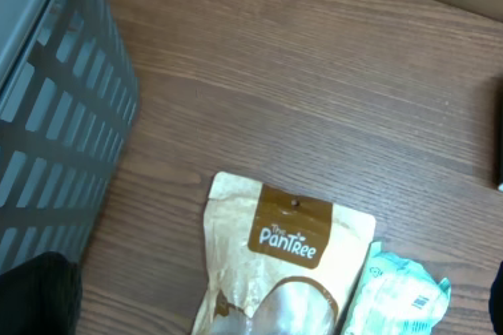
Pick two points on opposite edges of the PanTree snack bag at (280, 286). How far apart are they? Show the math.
Actual size ≈ 12.2 cm
Edge pixels: (208, 269), (345, 303)
Apparent size = √((345 − 208)² + (303 − 269)²) = 141 px
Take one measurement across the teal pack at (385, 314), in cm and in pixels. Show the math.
Actual size ≈ 7.4 cm
Edge pixels: (352, 302), (431, 330)
Apparent size = √((431 − 352)² + (330 − 302)²) = 84 px
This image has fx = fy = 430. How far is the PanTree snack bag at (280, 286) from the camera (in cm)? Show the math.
Distance = focal length × actual size ÷ apparent size = 430 × 12.2 ÷ 141 = 37.2 cm
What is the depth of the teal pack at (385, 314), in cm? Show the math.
Distance = focal length × actual size ÷ apparent size = 430 × 7.4 ÷ 84 = 37.9 cm
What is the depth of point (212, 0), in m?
0.447
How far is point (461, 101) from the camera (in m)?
0.438
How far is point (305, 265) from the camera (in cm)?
36.8
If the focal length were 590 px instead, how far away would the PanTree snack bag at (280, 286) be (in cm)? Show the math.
Distance = focal length × actual size ÷ apparent size = 590 × 12.2 ÷ 141 = 51.0 cm
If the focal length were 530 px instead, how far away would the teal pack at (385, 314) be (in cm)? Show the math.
Distance = focal length × actual size ÷ apparent size = 530 × 7.4 ÷ 84 = 46.7 cm
